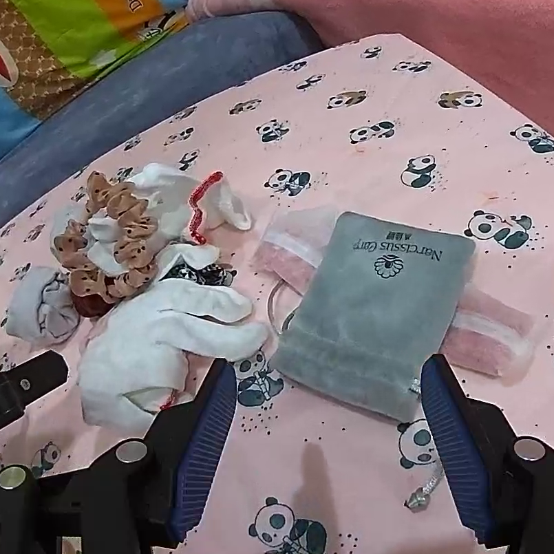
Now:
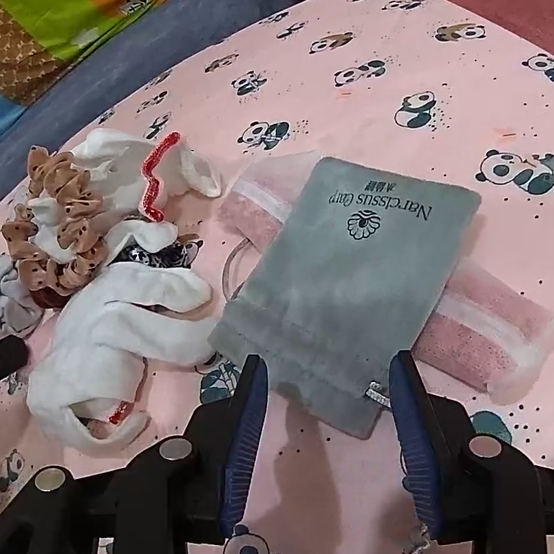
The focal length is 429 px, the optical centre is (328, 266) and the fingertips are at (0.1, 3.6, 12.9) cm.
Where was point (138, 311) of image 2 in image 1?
[192, 319]
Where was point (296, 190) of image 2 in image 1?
[324, 240]
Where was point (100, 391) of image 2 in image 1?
[159, 381]
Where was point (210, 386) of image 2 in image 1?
[246, 389]
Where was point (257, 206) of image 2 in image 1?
[291, 253]
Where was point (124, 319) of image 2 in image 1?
[181, 324]
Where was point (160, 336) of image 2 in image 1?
[211, 339]
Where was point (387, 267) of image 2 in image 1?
[411, 296]
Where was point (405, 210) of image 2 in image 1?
[422, 254]
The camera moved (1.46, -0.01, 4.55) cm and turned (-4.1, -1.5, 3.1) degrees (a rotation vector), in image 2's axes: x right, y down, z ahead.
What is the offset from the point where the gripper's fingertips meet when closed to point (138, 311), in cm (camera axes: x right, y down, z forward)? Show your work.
Same point in image 1: (192, 319)
Lens distortion: too large to triangulate
Depth by eye ≈ 16.5 cm
Right of the camera ≈ -7.9 cm
Down from the camera ≈ 1.9 cm
From the fingertips = (right, down, depth) − fingertips = (-7.9, 1.9, 16.5) − (0.1, 3.6, 12.9) = (-8.0, -1.7, 3.6) cm
Between the fingers? no
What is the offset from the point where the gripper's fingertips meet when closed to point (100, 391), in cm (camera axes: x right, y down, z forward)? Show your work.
Same point in image 1: (159, 381)
Lens distortion: too large to triangulate
Depth by eye ≈ 15.1 cm
Right of the camera ≈ -9.2 cm
Down from the camera ≈ 5.1 cm
From the fingertips = (right, down, depth) − fingertips = (-9.2, 5.1, 15.1) − (0.1, 3.6, 12.9) = (-9.3, 1.5, 2.2) cm
Between the fingers? no
